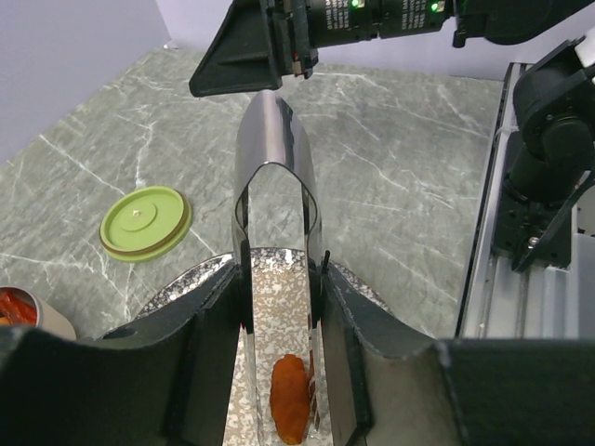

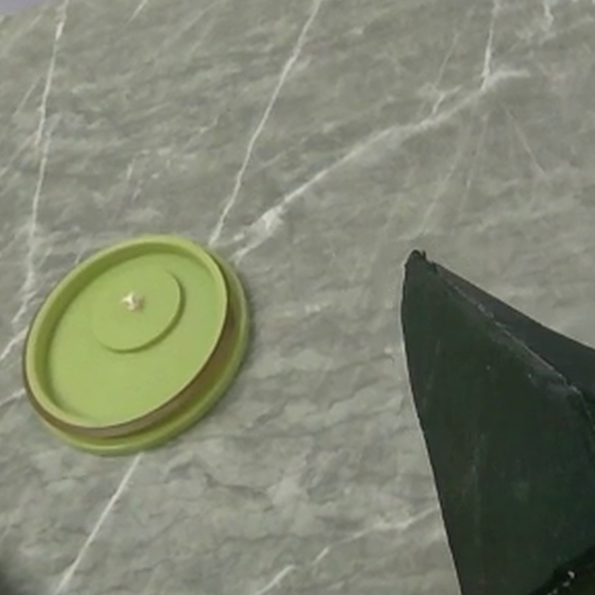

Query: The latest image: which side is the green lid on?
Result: left
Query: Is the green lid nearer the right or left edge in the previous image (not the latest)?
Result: left
